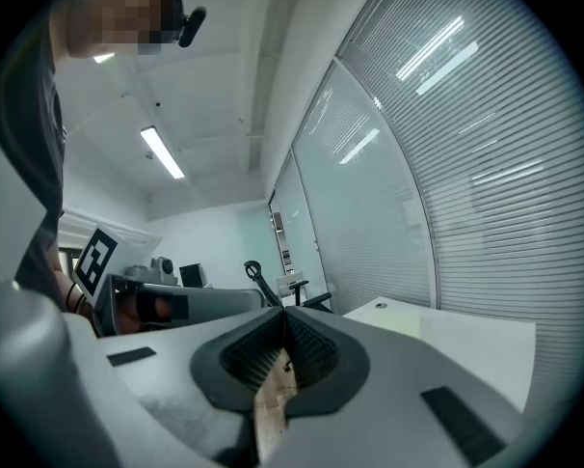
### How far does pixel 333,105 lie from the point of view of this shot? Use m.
0.827

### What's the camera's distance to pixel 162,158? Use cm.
148.2

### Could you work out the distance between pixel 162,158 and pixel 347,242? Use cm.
253.9

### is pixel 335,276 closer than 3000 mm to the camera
yes

